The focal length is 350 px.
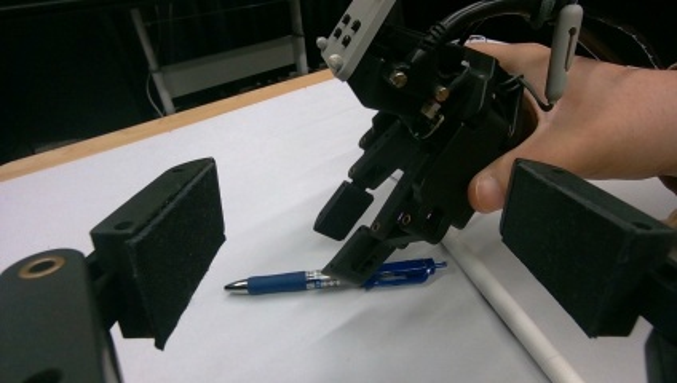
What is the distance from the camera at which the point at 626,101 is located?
0.15 meters

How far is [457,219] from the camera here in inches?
6.48

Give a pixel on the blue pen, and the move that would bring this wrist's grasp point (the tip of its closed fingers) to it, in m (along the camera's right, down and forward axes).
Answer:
(275,281), offset (-0.052, 0.058, 0.119)

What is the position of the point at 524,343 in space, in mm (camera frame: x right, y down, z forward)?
(101, 83, 188)

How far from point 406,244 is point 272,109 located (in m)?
0.35

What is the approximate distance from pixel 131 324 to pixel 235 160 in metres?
0.32

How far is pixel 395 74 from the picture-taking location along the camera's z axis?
0.14 meters

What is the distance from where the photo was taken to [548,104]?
0.503 feet

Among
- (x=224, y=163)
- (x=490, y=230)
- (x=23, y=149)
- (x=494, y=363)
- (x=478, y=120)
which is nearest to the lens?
(x=478, y=120)

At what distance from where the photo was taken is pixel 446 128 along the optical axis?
156 millimetres

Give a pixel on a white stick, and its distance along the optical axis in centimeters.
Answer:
[511,315], 19.8 centimeters

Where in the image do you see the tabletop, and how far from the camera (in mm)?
[264,168], 358 mm

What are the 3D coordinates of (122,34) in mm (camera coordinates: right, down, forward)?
(-977, -711, 1550)

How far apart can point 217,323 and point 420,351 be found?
12.4cm

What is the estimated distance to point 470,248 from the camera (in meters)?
0.25

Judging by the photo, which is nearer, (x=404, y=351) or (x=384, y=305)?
(x=404, y=351)

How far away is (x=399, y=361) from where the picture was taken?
0.19m

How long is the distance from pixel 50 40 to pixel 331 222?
186.6 cm

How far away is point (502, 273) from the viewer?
0.23 meters

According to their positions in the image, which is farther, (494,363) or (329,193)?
(329,193)
